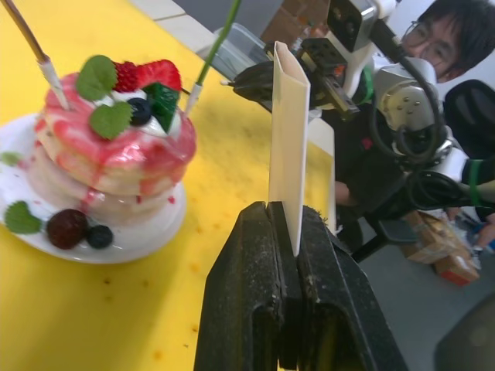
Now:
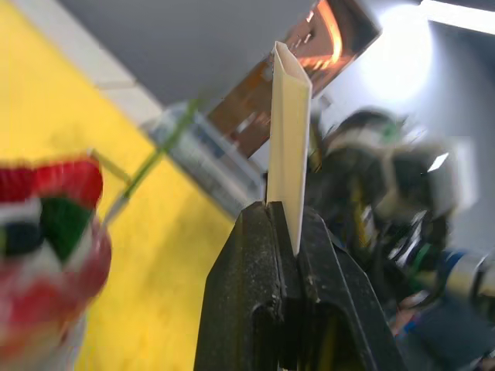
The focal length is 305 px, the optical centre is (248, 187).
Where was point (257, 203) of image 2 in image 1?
on the gripper
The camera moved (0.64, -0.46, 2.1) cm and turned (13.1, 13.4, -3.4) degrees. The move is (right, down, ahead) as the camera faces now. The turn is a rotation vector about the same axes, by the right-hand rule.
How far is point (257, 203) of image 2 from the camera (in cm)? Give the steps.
In image 1: it moves with the camera, so can't triangulate
Depth by eye ~ 7.9 cm
